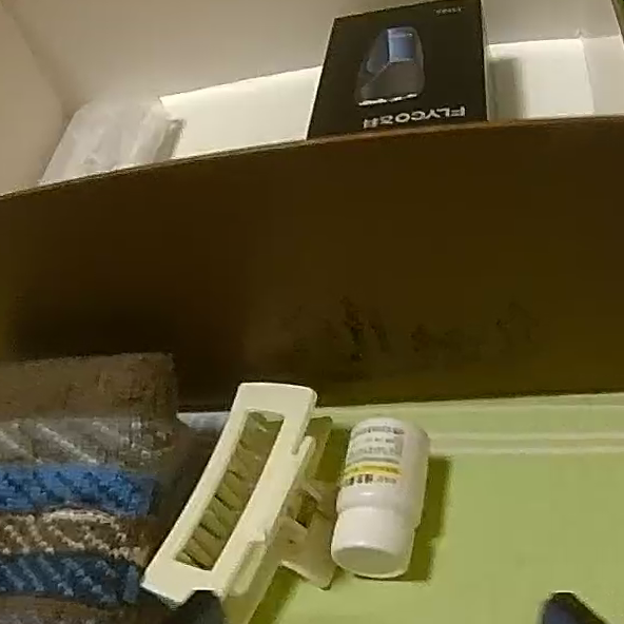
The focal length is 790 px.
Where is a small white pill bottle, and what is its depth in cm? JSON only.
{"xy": [379, 501], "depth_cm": 24.1}
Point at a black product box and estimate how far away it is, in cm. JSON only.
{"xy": [414, 63], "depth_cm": 33.5}
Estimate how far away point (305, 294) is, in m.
0.244
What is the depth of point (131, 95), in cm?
45.2
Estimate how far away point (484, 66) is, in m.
0.323
